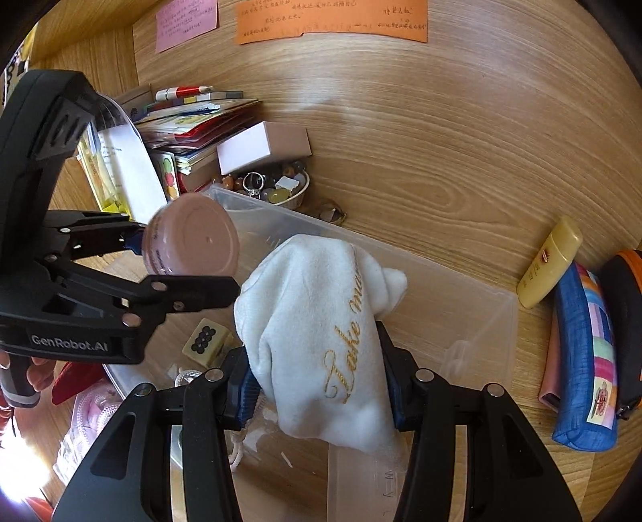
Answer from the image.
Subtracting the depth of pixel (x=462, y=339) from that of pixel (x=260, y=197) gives 2.7 inches.
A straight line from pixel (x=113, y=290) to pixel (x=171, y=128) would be 7.2 inches long.
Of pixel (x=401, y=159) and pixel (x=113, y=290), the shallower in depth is pixel (x=113, y=290).
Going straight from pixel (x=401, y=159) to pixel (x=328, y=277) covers 7.3 inches.
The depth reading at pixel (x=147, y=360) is 6.5 inches.
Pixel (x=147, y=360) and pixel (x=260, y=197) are 7.2 inches apart.
